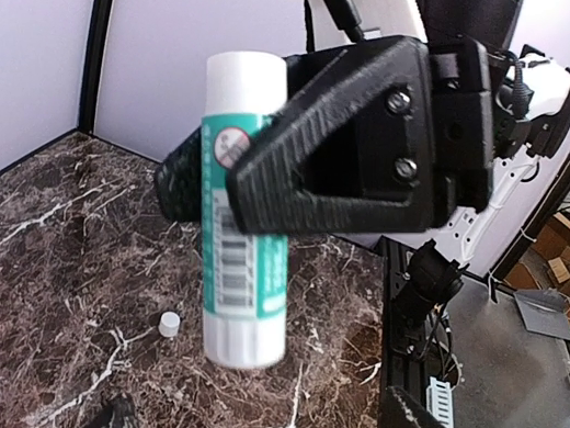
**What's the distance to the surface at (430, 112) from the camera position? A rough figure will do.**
0.11 m

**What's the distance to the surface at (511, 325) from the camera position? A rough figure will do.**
0.69 m

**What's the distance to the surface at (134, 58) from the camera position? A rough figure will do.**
0.71 m

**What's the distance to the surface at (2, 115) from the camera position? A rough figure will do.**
0.52 m

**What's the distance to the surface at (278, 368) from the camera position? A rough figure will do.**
0.45 m

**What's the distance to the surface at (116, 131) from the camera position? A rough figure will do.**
0.80 m

